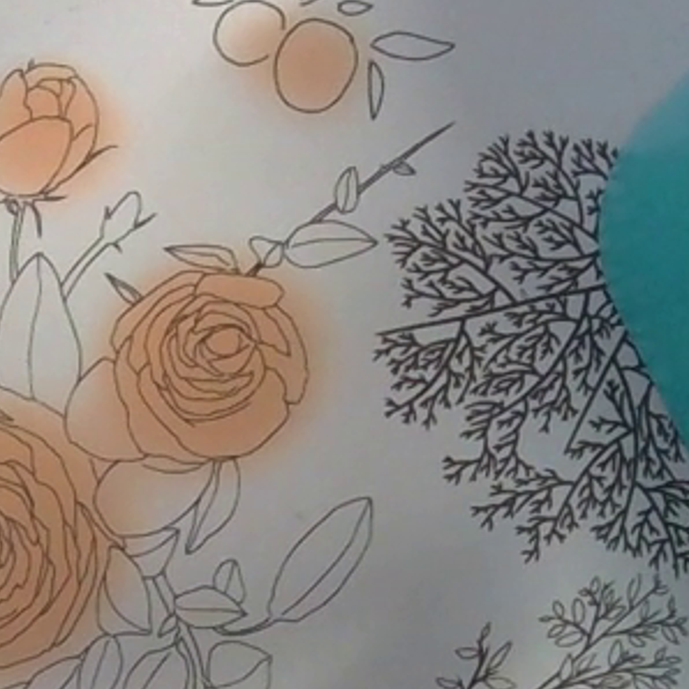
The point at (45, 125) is 0.0 cm above the tabletop.
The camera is 13.5 cm above the tabletop.
